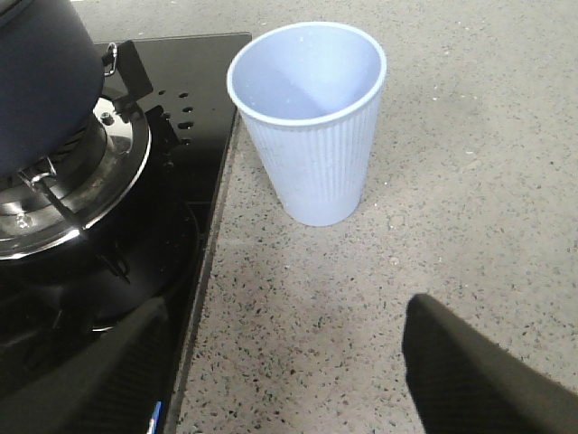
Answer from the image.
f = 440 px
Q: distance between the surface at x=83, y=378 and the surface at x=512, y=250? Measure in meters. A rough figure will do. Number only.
0.26
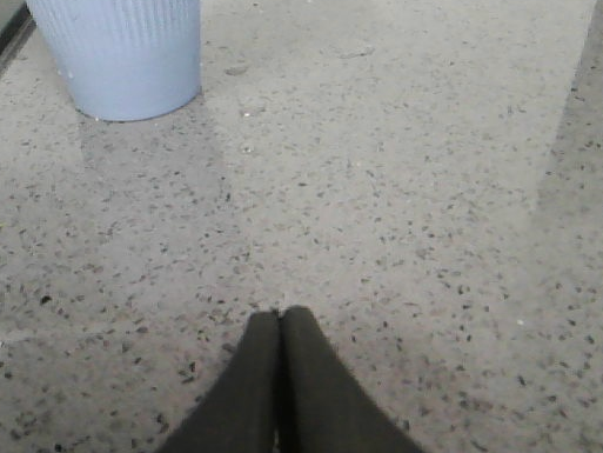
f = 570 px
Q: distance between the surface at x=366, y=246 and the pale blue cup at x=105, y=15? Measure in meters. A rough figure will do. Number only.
0.12
